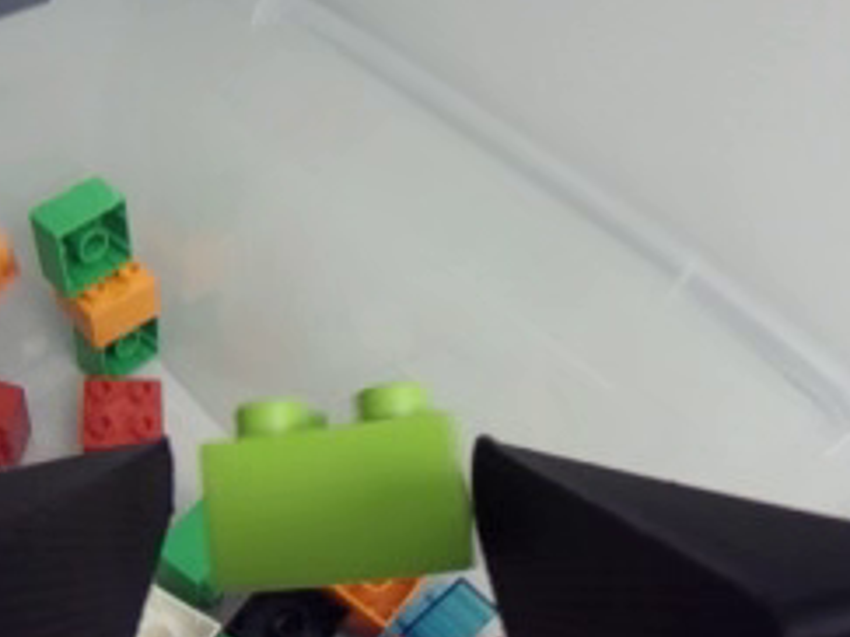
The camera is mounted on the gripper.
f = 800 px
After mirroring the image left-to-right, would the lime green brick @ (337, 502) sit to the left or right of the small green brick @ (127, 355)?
left
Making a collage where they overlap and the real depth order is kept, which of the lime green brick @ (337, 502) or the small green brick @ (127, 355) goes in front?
the lime green brick
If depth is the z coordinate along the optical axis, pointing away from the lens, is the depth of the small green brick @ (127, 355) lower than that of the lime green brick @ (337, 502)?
no
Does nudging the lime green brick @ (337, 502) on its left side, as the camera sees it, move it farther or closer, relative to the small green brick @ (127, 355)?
farther
